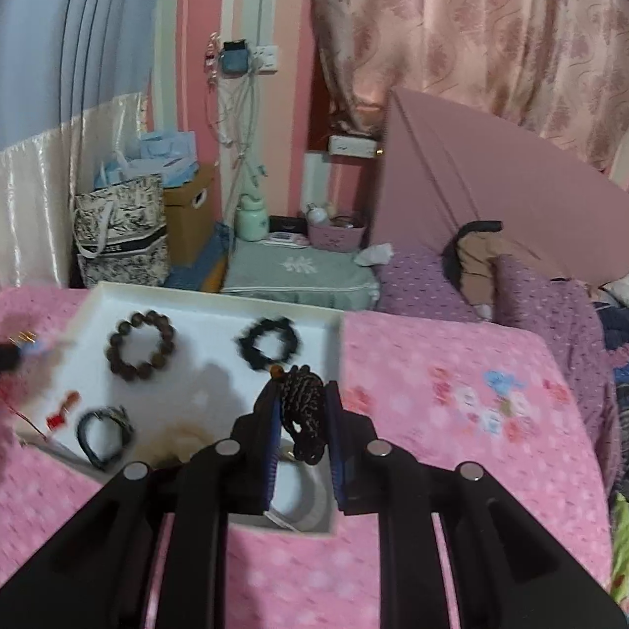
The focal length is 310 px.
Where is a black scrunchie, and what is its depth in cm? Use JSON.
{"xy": [257, 361], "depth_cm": 31.7}
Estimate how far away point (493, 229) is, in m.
0.88
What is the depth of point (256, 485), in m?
0.06
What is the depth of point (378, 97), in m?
0.79
